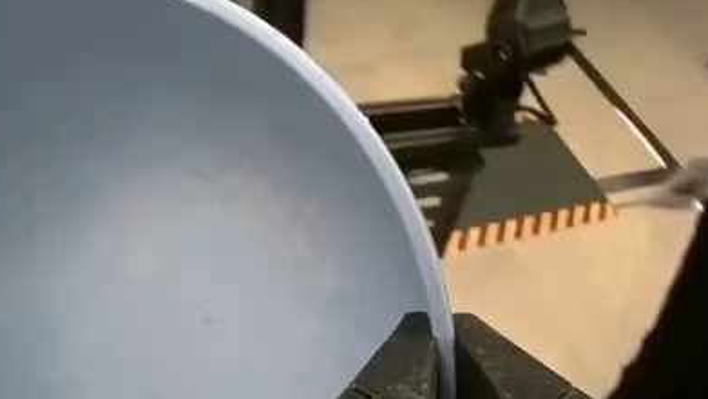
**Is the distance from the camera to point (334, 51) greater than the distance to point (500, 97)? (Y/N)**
Y

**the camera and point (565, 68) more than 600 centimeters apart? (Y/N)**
N

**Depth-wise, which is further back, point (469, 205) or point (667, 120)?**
point (667, 120)

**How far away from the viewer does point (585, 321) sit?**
167 centimeters

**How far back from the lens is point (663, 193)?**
214 centimeters

